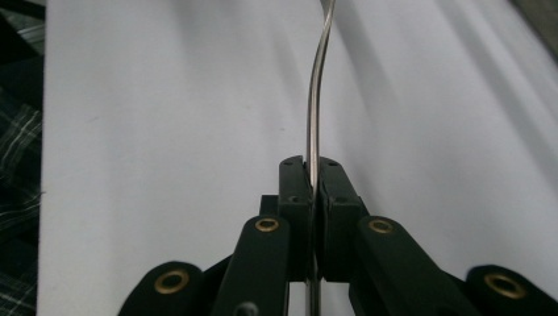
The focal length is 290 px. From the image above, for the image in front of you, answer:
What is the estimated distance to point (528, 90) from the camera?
0.429 ft

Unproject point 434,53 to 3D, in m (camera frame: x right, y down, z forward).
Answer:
(0.079, -0.053, 0.144)

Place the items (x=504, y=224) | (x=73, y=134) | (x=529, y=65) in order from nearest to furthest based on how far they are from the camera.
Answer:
1. (x=504, y=224)
2. (x=529, y=65)
3. (x=73, y=134)

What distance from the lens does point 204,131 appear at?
0.482 feet

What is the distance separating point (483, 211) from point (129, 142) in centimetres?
17.0

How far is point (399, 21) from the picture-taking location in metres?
0.153

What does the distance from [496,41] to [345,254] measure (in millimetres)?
142

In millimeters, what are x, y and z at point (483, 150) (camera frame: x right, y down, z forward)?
(90, -3, 125)

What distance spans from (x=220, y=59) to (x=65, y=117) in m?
0.095

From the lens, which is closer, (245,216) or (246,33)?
(245,216)

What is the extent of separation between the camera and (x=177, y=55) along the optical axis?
6.52 inches

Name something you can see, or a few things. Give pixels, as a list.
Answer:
- thin handle [315,86]

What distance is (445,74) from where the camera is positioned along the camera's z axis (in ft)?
0.457

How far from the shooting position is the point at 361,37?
0.501ft

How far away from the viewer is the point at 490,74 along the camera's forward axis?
5.35 inches

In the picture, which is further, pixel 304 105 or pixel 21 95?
pixel 21 95

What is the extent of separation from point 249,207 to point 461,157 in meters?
0.097

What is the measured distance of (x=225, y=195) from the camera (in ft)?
0.440
